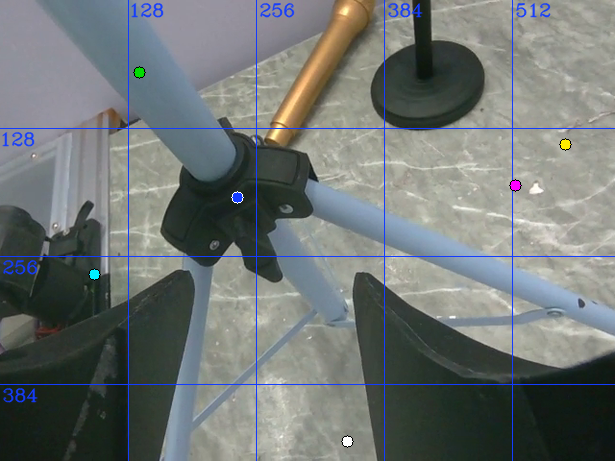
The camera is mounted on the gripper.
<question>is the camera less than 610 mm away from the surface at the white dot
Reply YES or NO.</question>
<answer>YES</answer>
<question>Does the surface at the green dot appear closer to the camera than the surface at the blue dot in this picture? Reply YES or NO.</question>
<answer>YES</answer>
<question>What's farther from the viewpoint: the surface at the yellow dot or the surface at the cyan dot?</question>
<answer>That would be the surface at the cyan dot.</answer>
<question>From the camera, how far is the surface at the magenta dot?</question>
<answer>375 mm or so.</answer>
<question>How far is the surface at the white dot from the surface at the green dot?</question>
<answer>Best guess: 301 mm.</answer>
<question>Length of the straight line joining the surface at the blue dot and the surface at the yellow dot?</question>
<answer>It's about 349 mm.</answer>
